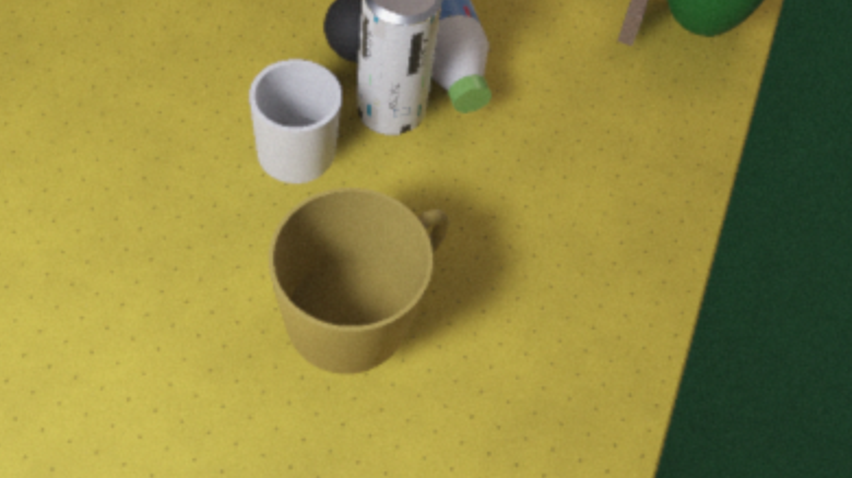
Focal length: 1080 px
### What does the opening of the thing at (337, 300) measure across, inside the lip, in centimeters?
9.4 cm

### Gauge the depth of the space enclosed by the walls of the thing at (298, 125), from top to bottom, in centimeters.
6.0 cm

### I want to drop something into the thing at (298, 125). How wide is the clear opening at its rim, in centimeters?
5.6 cm

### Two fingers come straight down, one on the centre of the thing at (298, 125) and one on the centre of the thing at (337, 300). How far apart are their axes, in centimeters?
14.1 cm

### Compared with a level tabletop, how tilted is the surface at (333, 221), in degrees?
84°

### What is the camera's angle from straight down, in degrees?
30°

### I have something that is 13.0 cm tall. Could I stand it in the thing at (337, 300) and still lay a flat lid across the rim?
No

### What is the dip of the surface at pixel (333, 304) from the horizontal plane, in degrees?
0°

